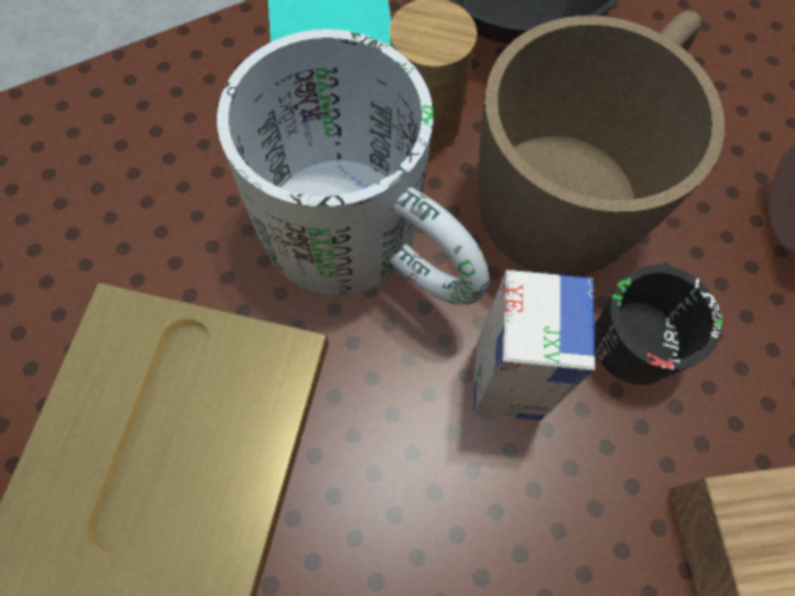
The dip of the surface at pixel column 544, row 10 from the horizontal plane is 0°.
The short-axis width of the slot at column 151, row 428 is 1.9 centimetres.
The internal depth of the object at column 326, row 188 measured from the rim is 7.2 centimetres.
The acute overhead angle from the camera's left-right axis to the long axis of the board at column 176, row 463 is 77°.
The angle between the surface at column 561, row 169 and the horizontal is 0°.
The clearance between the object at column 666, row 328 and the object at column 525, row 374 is 1.9 centimetres.
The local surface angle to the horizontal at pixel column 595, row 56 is 86°.
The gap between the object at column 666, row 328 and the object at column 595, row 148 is 1.0 centimetres.
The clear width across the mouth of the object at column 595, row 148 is 7.5 centimetres.
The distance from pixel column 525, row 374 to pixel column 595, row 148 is 14.0 centimetres.
